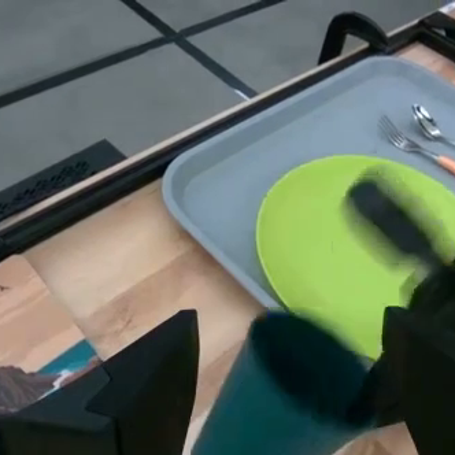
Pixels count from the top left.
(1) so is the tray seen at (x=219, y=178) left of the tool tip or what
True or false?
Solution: true
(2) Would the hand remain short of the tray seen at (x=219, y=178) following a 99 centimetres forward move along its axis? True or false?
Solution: false
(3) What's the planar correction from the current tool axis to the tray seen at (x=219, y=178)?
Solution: left by 4.6 centimetres and down by 4.1 centimetres
